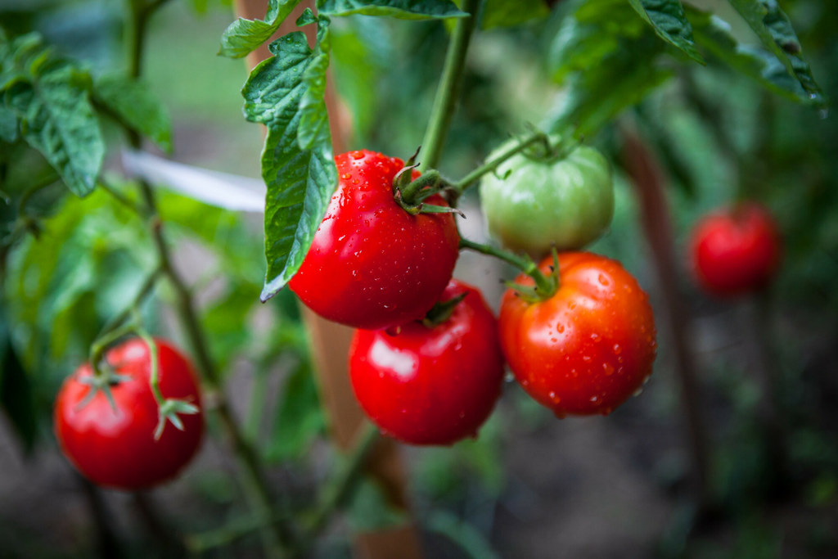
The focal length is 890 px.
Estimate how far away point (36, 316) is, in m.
0.506
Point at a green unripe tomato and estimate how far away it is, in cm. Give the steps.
Location: (549, 200)
Edge pixels: (484, 210), (613, 192)
Size in pixels = sqrt((613 - 484)**2 + (210 - 192)**2) = 130 px
Actual size ~ 5.5 cm
Distance from the camera = focal length * actual size / size in pixels = 890 * 5.5 / 130 = 37.7 cm
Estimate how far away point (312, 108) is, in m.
0.277
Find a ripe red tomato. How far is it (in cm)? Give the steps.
Location: (376, 250)
Edge pixels: (367, 327), (385, 156)
Size in pixels = sqrt((385 - 367)**2 + (327 - 156)**2) = 172 px
Actual size ~ 6.0 cm
Distance from the camera = focal length * actual size / size in pixels = 890 * 6.0 / 172 = 31.0 cm
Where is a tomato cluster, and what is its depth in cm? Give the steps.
Location: (470, 341)
Edge pixels: (294, 278), (651, 318)
Size in pixels = sqrt((651 - 294)**2 + (318 - 278)**2) = 359 px
Actual size ~ 14.1 cm
Distance from the camera = focal length * actual size / size in pixels = 890 * 14.1 / 359 = 35.0 cm
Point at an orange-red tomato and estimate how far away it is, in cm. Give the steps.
Location: (580, 336)
Edge pixels: (555, 412), (608, 259)
Size in pixels = sqrt((608 - 555)**2 + (412 - 259)**2) = 162 px
Actual size ~ 6.3 cm
Distance from the camera = focal length * actual size / size in pixels = 890 * 6.3 / 162 = 34.6 cm
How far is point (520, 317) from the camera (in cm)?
35.2
